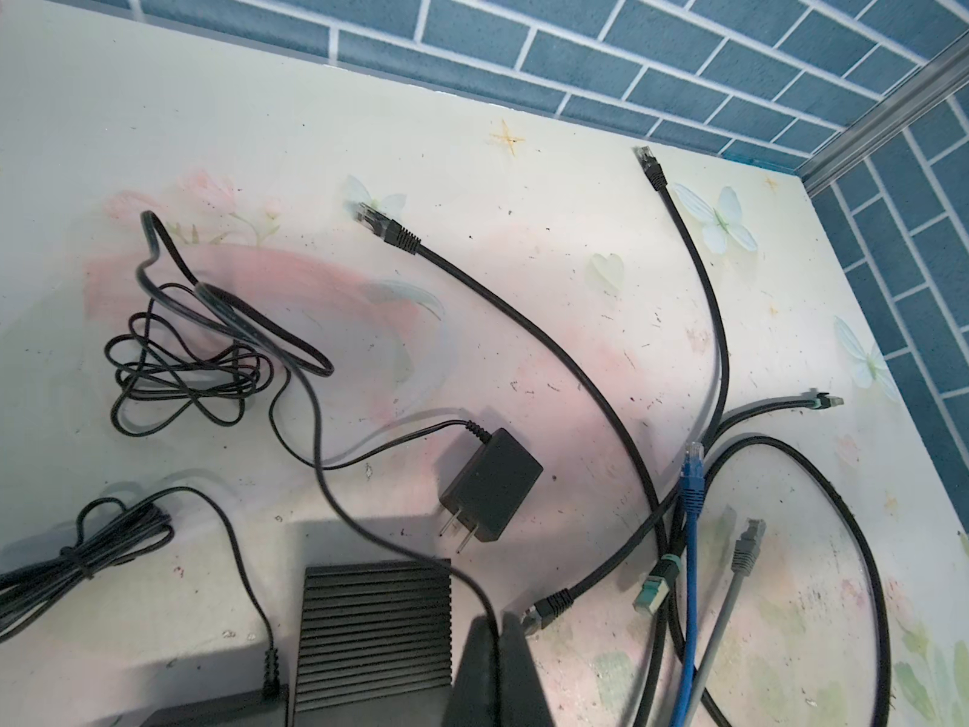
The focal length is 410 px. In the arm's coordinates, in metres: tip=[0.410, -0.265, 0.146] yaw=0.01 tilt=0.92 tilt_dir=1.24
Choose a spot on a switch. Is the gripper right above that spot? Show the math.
Switch: at (377, 629)
Where the gripper would land: (393, 605)
Error right in the image ≈ -0.006 m
Error up in the image ≈ -0.008 m
Image right, in the arm's axes = (cos(yaw), sin(yaw)) = (cos(0.01), sin(0.01)) = (1.000, 0.010)
Image up, in the arm's axes = (-sin(yaw), cos(yaw)) = (-0.010, 1.000)
Move = error right × image right + error up × image up = -0.006 × (1.000, 0.010) + (-0.008) × (-0.010, 1.000) = (-0.006, -0.008) m
Goal = tip + move = (0.410, -0.265) + (-0.006, -0.008) = (0.404, -0.273) m
Distance to move = √((-0.006)² + (-0.008)²) = 0.010 m
Lined up (within 0.02 m)? 0.010 < 0.02, so yes
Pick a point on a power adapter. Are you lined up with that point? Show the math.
Power adapter: at (490, 485)
Where the gripper would land: (393, 605)
Error right in the image ≈ 0.049 m
Error up in the image ≈ 0.054 m
Image right, in the arm's axes = (cos(yaw), sin(yaw)) = (cos(0.01), sin(0.01)) = (1.000, 0.010)
Image up, in the arm's axes = (-sin(yaw), cos(yaw)) = (-0.010, 1.000)
Move = error right × image right + error up × image up = 0.049 × (1.000, 0.010) + 0.054 × (-0.010, 1.000) = (0.048, 0.054) m
Goal = tip + move = (0.410, -0.265) + (0.048, 0.054) = (0.458, -0.211) m
Distance to move = √(0.048² + 0.054²) = 0.072 m
Lined up (within 0.02 m)? 0.072 ≥ 0.02, so no
